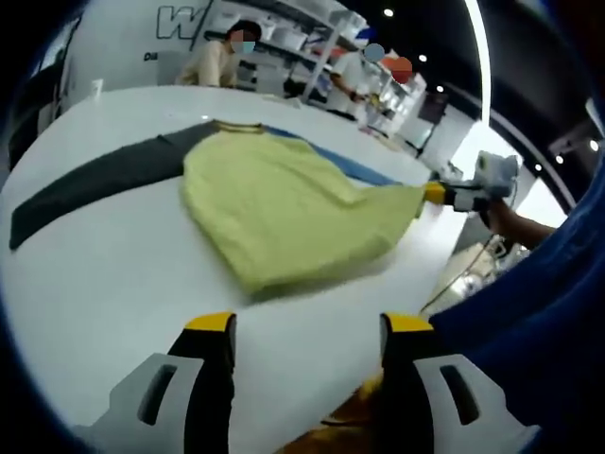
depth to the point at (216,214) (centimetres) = 20
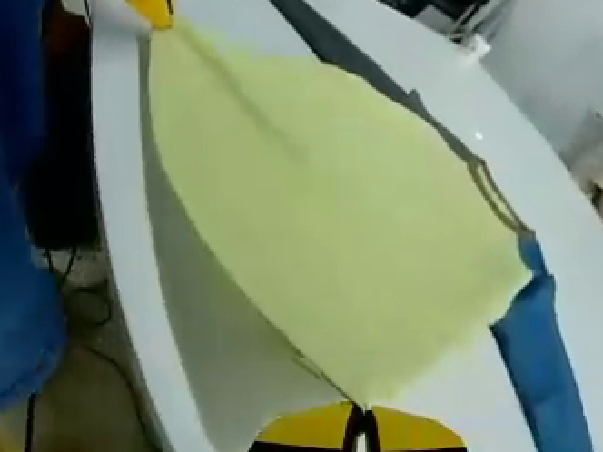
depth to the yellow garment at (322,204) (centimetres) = 28
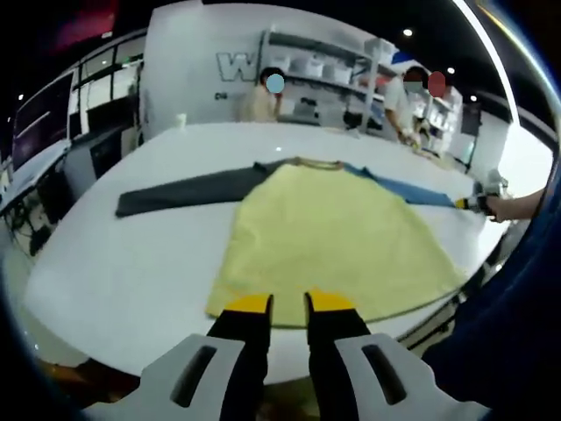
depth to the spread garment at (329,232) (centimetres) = 27
